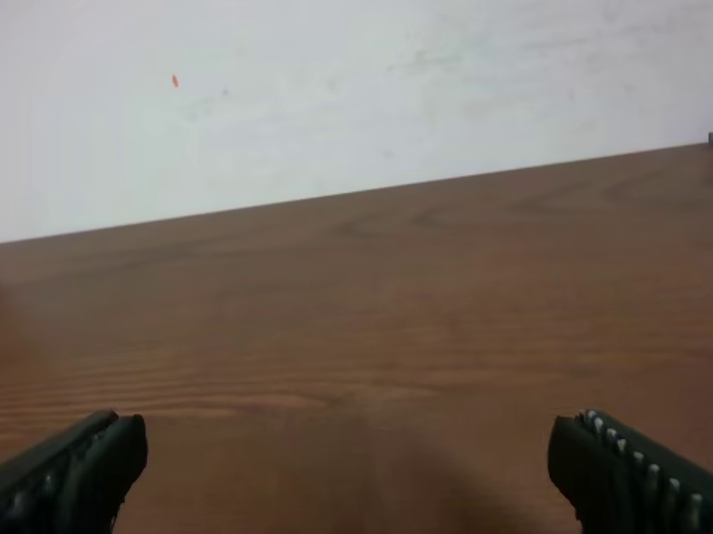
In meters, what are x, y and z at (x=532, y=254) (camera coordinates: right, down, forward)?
(0.160, -0.011, 0.441)

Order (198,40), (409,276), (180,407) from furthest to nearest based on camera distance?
(198,40)
(409,276)
(180,407)

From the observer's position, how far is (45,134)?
1.903ft

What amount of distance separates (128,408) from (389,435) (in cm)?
19.4

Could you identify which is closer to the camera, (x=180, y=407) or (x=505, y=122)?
(x=180, y=407)

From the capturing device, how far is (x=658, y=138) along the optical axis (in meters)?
0.587

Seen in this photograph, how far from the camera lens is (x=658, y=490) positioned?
73 mm

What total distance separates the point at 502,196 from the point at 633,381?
0.289 meters

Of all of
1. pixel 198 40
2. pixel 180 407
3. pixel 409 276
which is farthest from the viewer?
pixel 198 40

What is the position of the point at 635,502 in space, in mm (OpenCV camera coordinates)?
(46, 39, 80)

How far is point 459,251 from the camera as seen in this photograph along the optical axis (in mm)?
464

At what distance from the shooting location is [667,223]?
17.81 inches

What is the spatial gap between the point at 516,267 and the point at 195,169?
0.406 m

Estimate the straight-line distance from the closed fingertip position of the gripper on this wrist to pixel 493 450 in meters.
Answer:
0.212

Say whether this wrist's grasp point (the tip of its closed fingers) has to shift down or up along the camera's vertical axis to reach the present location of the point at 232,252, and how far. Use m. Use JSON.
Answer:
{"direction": "up", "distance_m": 0.049}

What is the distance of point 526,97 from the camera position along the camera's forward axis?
561mm

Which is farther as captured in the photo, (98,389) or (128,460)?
(98,389)

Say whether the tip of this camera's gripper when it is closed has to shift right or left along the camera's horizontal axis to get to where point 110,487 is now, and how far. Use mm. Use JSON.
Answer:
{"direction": "left", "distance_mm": 47}

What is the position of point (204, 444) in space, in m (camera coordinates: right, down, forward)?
(-0.099, 0.115, 0.311)

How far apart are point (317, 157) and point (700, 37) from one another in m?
0.449

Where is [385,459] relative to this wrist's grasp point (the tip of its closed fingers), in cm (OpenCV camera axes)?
(1.9, 7.9, 18.8)

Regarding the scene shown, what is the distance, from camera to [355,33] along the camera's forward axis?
0.526m

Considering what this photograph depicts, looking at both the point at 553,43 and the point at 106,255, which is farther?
the point at 106,255

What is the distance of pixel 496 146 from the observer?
0.591 meters

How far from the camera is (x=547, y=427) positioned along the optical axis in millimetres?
284

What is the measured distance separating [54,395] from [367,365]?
0.249m

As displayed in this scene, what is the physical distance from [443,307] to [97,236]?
0.479 metres
